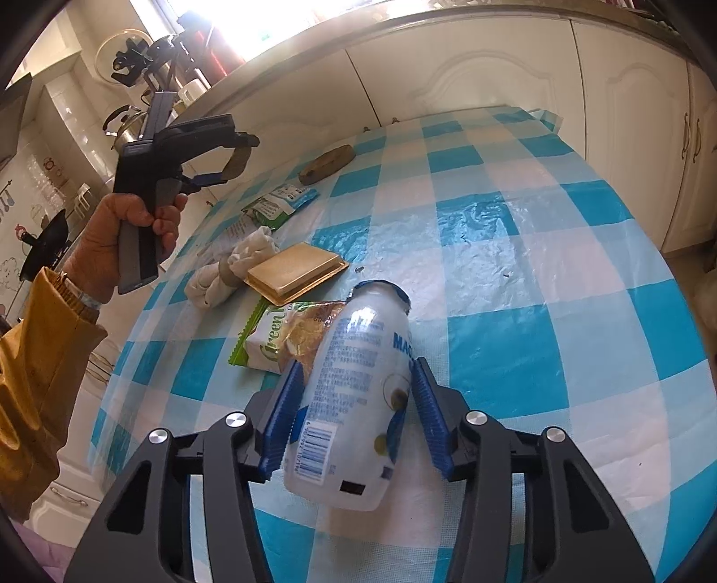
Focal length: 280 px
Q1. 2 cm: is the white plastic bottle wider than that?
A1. Yes

